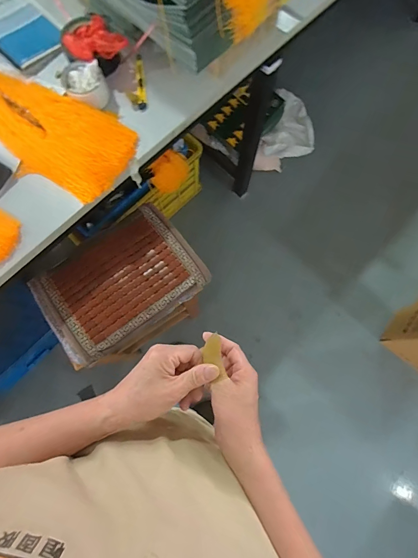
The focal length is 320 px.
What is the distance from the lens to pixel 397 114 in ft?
5.64

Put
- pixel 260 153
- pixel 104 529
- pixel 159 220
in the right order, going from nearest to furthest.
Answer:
pixel 104 529
pixel 159 220
pixel 260 153

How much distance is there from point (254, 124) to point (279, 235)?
0.47m

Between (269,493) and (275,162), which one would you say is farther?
(275,162)

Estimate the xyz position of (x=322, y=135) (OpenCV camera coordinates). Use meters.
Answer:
(0.694, -0.875, 1.957)

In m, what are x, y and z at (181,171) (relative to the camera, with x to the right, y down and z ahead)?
(-0.100, -0.396, 1.177)

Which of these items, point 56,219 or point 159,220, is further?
point 159,220

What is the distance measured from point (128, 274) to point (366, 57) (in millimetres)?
1838

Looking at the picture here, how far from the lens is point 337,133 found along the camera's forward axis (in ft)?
6.27

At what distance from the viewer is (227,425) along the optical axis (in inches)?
14.11

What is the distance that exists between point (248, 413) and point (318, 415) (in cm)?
116.2

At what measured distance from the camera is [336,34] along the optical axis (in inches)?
68.22

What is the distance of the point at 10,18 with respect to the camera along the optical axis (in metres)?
0.69

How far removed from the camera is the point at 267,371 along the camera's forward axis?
1359mm

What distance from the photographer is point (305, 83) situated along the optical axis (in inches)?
74.26

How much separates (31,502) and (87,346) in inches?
20.37

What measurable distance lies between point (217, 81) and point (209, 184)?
763 millimetres

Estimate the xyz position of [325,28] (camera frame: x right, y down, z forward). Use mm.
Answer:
(629, -1358, 1738)

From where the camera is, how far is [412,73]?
1.63 meters

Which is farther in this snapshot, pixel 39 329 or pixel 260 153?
pixel 260 153

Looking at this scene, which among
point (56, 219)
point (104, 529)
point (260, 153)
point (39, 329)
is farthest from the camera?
point (260, 153)

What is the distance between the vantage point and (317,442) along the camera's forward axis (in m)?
1.33

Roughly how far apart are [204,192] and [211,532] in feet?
4.42
